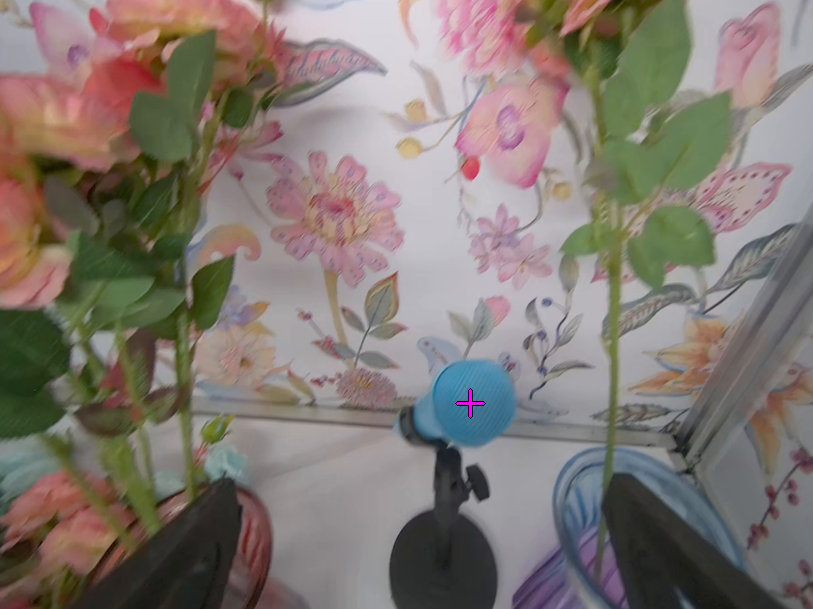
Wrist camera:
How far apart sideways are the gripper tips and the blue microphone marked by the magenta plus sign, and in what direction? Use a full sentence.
The arm's lateral step to align the jaws with the blue microphone marked by the magenta plus sign is 2.6 centimeters to the right.
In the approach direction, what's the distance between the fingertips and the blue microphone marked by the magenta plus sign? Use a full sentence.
Measured along the approach axis, the fingertips are short of the blue microphone marked by the magenta plus sign by 9.4 centimeters.
